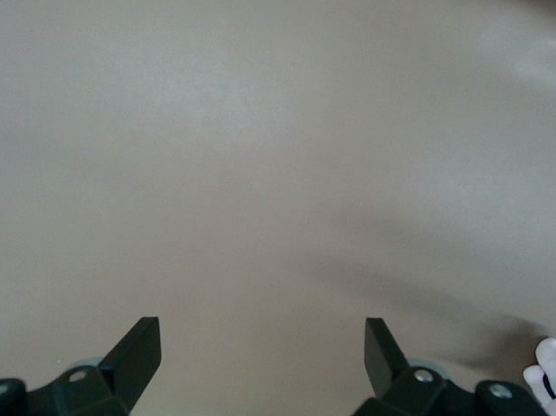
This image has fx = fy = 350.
**What's the depth of the spot at (470, 318) in this frame? (in cm)**
Estimated at 58 centimeters.

**Where along the depth axis is the spot at (333, 35), counting from the camera? (in cm)**
I'd say 53 centimeters.

**Work out how far the spot at (118, 395) is from the camera's viewpoint. (in cm)**
Around 12 centimeters.

**Tell me the distance from the viewpoint to the spot at (150, 400). (in cm)**
Its depth is about 65 centimeters.

